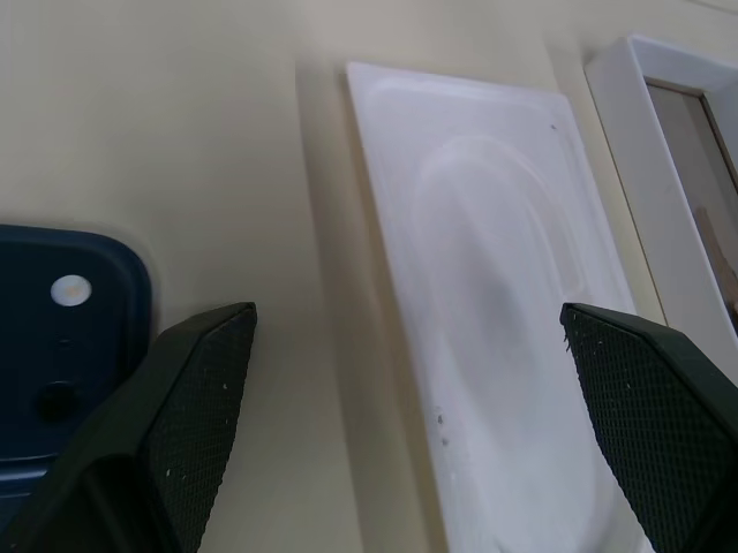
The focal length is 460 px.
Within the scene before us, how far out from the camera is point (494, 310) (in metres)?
0.13

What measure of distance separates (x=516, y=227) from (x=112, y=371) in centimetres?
12.2

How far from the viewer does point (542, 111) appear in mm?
174

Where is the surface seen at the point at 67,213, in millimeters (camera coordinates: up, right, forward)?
(14, -63, 93)

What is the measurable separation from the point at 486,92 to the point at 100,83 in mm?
120

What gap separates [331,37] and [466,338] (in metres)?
0.10

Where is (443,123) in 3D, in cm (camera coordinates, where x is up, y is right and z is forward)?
(5.1, 2.4, 14.8)

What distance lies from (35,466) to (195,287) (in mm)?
43

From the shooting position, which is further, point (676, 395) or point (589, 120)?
point (589, 120)

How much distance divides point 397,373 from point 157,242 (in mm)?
64

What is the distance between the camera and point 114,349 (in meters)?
0.09

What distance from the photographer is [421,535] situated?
0.10m

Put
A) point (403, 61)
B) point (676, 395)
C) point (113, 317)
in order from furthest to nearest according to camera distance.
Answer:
point (403, 61)
point (113, 317)
point (676, 395)

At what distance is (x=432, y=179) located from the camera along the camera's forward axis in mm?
140

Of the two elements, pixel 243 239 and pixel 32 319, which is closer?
pixel 32 319

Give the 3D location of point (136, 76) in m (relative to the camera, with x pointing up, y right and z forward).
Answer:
(0.049, -0.056, 0.108)

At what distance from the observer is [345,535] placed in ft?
0.32

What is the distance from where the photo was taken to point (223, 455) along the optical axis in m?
0.08

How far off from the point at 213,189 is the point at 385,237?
46 mm

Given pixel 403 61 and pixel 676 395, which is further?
pixel 403 61

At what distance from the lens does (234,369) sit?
0.09 m

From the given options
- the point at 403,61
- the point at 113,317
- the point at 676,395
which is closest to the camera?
the point at 676,395

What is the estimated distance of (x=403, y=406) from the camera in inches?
4.45
